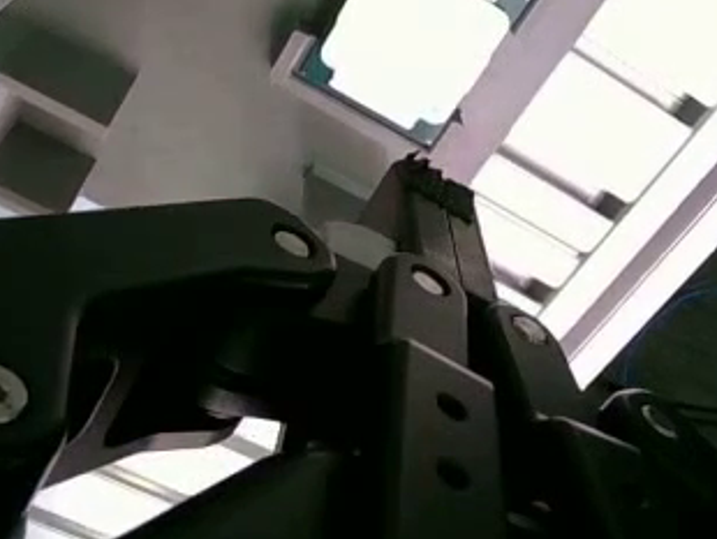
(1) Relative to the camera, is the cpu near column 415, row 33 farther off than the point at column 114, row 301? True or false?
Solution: true
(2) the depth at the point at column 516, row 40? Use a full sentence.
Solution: The range from the camera to the point at column 516, row 40 is 27.2 centimetres.
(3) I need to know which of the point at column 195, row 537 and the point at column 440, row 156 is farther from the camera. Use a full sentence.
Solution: Comparing how far the point at column 195, row 537 and the point at column 440, row 156 are from the camera, the farther is the point at column 440, row 156.
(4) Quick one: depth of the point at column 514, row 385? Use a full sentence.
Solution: In camera coordinates, the point at column 514, row 385 has a depth of 11.7 centimetres.
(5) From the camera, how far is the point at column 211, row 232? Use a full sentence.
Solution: From the lens, the point at column 211, row 232 is about 11.2 centimetres away.
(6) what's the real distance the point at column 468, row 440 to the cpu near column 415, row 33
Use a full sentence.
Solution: The distance of the point at column 468, row 440 from the cpu near column 415, row 33 is about 18.3 centimetres.
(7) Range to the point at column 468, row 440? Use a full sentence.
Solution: The distance between the lens and the point at column 468, row 440 is 9.4 centimetres.
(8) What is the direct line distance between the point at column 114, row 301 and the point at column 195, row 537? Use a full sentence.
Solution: The 3D distance between the point at column 114, row 301 and the point at column 195, row 537 comes to 3.0 centimetres.
